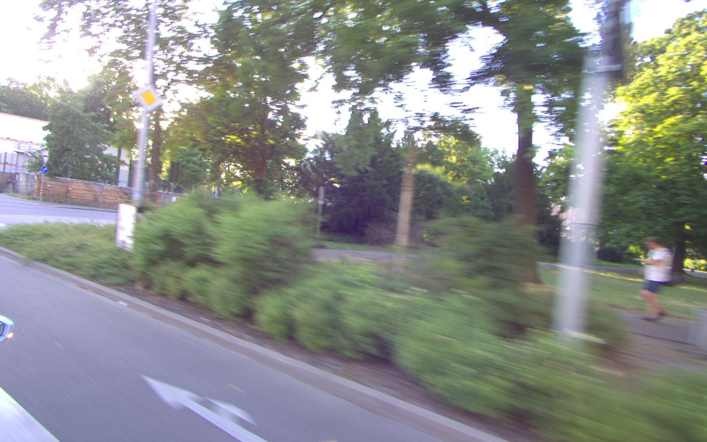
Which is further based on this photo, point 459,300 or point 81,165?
point 81,165

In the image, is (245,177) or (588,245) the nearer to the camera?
(588,245)

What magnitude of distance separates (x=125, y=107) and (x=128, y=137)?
932 millimetres

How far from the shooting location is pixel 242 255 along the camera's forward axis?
4.66 meters

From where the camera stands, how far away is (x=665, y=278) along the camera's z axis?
313 inches

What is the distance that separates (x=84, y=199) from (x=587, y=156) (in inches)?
1555

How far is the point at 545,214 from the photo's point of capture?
113 ft

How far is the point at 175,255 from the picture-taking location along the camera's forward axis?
6377 mm

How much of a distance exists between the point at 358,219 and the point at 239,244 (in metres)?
24.2

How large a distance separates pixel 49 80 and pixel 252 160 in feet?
32.7

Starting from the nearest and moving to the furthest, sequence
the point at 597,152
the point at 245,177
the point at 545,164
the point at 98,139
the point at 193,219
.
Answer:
1. the point at 597,152
2. the point at 193,219
3. the point at 545,164
4. the point at 245,177
5. the point at 98,139

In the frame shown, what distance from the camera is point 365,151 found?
1378 centimetres

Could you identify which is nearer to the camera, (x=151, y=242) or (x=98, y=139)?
(x=151, y=242)

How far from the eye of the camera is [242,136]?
17.7 m

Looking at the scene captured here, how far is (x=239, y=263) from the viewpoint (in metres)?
4.78

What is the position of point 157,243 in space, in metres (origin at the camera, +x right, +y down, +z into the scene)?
(-3.17, 0.19, 5.81)

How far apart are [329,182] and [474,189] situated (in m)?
18.1

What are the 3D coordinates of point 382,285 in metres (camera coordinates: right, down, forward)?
(0.40, 0.76, 5.25)

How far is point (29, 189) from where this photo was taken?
103 ft

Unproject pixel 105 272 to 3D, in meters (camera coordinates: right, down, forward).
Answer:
(-4.29, 0.68, 6.26)

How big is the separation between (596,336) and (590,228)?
66.5 inches

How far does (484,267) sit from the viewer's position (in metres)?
6.10

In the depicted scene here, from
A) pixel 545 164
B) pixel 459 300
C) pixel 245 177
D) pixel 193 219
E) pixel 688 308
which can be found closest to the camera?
pixel 459 300
